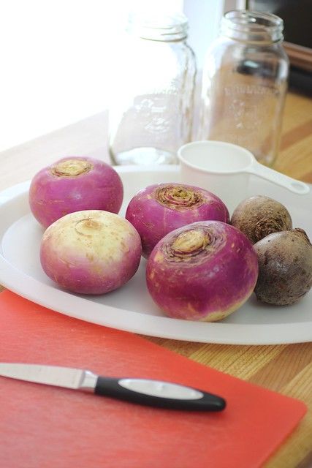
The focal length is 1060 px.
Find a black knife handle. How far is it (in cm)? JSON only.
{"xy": [158, 394], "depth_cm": 79.3}
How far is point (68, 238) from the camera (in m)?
0.897
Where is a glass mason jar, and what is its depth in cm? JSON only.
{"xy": [245, 83], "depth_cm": 125.4}
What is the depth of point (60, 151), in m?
1.250
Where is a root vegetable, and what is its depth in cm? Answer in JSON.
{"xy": [202, 270], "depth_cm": 85.4}
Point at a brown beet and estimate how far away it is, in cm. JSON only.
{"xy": [260, 217], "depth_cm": 96.8}
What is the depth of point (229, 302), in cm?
86.5
